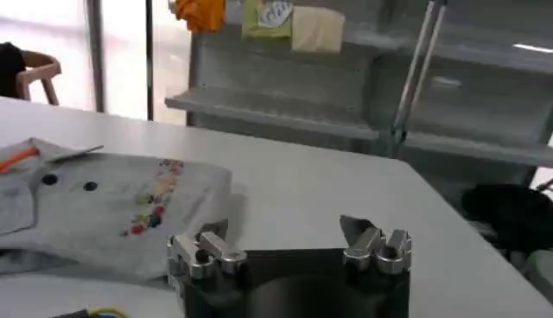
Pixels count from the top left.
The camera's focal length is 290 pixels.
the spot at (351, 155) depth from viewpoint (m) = 0.67
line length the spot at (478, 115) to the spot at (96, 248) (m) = 1.77
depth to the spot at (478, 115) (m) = 1.50
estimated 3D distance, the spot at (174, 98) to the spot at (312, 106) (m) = 0.65
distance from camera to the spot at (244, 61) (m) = 1.47
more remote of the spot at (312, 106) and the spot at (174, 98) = spot at (312, 106)
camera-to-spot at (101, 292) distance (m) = 0.23
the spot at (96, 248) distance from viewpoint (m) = 0.25
